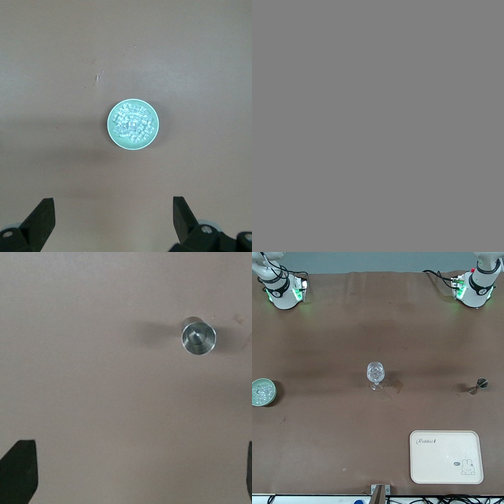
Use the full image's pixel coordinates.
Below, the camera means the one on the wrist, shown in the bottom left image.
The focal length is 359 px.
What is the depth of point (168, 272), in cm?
59.9
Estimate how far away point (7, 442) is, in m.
0.634
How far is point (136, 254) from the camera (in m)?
0.595
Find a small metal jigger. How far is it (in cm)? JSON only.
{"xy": [198, 336], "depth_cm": 50.4}
